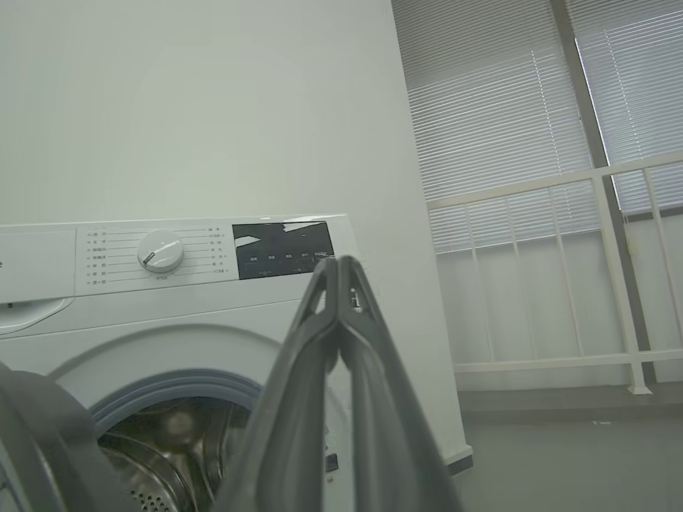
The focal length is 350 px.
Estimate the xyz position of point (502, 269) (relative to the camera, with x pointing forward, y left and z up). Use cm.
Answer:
(180.7, -83.4, -7.3)

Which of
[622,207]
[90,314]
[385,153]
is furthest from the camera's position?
[622,207]

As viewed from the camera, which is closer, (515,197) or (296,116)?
(296,116)

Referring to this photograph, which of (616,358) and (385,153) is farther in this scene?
(616,358)

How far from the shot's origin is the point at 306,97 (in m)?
1.058

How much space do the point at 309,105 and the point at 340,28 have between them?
13.79 inches

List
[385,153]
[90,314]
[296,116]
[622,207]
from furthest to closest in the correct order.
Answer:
[622,207], [385,153], [296,116], [90,314]

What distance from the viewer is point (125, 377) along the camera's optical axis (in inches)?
17.36

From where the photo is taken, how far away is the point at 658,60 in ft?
4.750

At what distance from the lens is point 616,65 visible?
1513 mm

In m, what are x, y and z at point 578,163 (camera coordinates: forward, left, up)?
(1.619, -1.124, 0.438)

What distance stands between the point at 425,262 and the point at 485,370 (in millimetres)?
933

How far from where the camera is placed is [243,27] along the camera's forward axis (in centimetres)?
99.0

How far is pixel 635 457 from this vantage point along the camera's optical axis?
3.749 feet

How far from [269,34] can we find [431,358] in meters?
1.217

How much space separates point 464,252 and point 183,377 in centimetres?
166.6

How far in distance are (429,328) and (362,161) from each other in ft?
2.158

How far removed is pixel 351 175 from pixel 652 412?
159.1 centimetres

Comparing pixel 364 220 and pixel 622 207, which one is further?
pixel 622 207

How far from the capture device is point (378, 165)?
46.49 inches

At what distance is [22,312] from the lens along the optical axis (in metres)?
0.392

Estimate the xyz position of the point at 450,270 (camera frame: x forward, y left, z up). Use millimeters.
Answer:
(1913, -595, -81)

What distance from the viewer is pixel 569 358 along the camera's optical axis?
170.6cm
